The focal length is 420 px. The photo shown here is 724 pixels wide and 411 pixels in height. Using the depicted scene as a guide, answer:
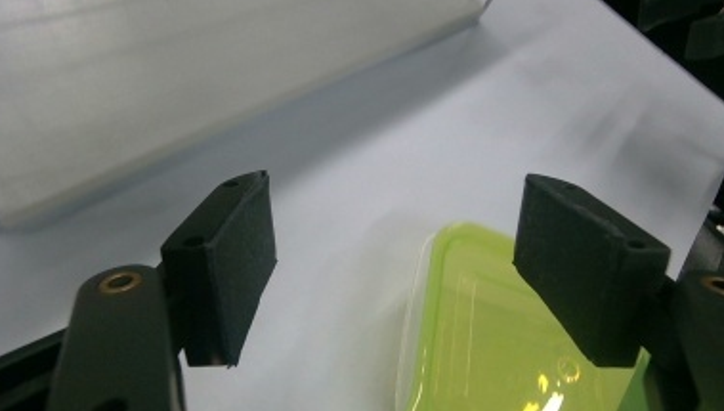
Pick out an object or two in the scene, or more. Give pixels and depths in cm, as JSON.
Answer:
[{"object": "green container", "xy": [497, 364], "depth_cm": 17.7}]

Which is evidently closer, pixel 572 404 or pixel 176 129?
pixel 572 404

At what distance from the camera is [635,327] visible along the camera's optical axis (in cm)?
7.8

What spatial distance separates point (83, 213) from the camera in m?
0.20

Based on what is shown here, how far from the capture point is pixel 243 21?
275 millimetres

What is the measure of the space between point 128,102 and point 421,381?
19.9 centimetres

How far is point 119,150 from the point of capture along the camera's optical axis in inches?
8.07

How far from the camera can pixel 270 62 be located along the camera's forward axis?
0.27 metres

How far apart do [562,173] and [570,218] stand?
0.27 metres

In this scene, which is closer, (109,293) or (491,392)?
(109,293)

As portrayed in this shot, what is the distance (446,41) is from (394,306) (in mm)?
250

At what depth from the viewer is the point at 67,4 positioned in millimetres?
237

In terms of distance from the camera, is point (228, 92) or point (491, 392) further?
point (228, 92)

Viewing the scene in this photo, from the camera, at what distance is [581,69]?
0.42 meters

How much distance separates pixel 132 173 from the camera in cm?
21.0

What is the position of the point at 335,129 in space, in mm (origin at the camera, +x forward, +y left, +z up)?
(274, 17, 50)

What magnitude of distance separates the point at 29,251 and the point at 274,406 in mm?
127

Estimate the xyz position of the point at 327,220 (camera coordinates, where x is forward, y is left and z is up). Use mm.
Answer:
(238, 20, -9)
